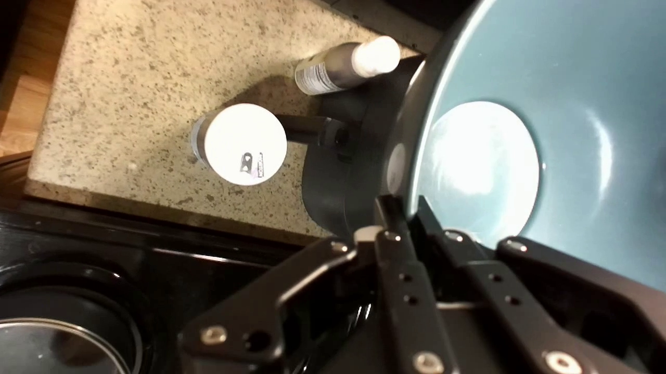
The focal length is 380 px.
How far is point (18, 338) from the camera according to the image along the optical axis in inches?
14.42

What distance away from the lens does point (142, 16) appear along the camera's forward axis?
460mm

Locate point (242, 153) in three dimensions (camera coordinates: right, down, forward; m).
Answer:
(-0.096, -0.036, 0.396)

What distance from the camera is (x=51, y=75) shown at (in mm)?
1096

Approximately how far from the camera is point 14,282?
15.57 inches

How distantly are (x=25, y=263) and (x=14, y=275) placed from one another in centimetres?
1.4

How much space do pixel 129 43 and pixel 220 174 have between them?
0.216m

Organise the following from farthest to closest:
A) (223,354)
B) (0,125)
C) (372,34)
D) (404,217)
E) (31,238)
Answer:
(0,125)
(372,34)
(31,238)
(404,217)
(223,354)

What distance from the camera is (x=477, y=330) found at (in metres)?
0.090

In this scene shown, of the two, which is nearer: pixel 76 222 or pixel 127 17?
pixel 76 222

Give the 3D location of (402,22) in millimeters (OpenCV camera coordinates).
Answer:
(104, -255, 588)

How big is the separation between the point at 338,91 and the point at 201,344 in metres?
0.427

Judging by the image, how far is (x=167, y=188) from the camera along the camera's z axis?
0.498 meters

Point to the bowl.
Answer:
(577, 78)

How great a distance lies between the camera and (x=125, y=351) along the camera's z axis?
0.402 meters

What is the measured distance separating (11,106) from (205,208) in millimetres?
947

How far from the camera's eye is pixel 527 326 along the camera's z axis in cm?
8.1

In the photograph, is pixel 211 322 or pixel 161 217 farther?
pixel 161 217
